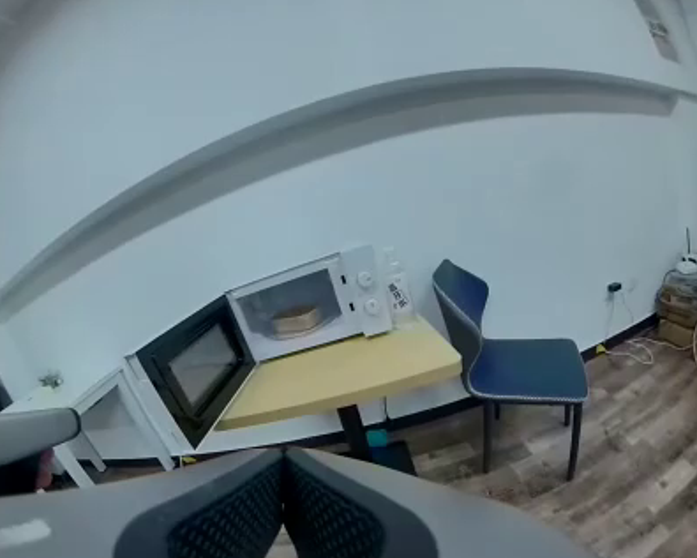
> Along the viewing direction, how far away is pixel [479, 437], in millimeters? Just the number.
1171
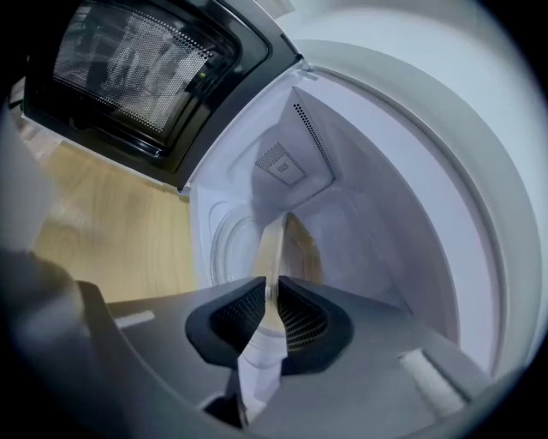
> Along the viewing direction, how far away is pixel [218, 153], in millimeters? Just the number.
144
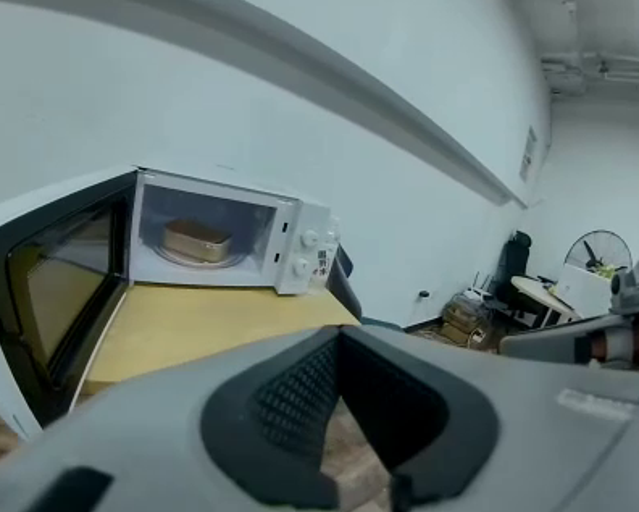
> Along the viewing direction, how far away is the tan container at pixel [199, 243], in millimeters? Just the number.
562
